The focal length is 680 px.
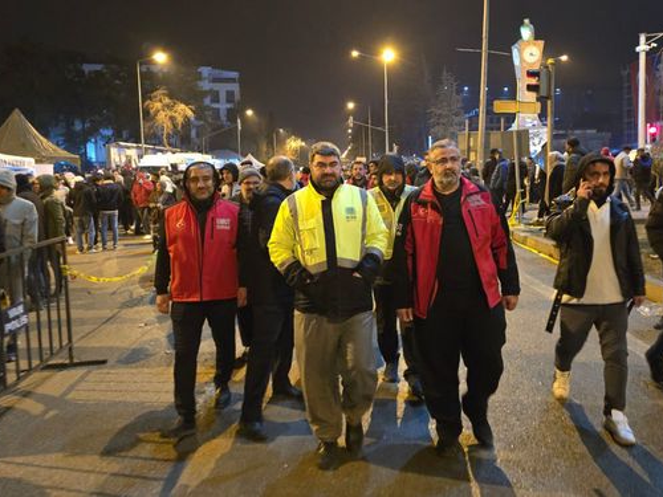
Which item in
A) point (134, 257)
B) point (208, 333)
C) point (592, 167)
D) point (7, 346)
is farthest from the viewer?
point (134, 257)

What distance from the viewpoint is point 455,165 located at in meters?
4.00

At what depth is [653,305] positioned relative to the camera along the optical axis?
26.5 feet

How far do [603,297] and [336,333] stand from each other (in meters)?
1.82

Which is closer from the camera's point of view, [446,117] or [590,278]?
[590,278]

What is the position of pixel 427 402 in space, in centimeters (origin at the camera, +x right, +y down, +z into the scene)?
(61, 97, 425)

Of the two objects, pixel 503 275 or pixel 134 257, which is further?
pixel 134 257

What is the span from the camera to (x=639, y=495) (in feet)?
11.6

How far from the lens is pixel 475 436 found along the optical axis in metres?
4.29

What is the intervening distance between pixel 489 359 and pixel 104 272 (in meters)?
10.1

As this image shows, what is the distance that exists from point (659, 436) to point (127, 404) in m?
3.81

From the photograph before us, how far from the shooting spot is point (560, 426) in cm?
450

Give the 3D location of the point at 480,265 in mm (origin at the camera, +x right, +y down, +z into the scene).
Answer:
(881, 102, 3962)

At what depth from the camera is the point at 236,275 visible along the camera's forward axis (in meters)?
4.76

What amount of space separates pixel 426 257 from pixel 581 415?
5.70 ft

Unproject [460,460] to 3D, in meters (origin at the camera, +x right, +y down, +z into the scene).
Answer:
(0.78, 1.28, 4.05)

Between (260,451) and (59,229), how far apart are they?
7.30 meters

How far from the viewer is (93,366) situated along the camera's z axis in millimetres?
6421

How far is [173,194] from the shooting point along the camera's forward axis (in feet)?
45.1

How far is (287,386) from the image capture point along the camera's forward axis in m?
5.38

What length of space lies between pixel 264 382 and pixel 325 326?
0.82 metres

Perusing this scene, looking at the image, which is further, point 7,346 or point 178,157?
point 178,157

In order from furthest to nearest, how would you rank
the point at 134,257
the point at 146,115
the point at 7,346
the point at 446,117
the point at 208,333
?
1. the point at 446,117
2. the point at 146,115
3. the point at 134,257
4. the point at 208,333
5. the point at 7,346
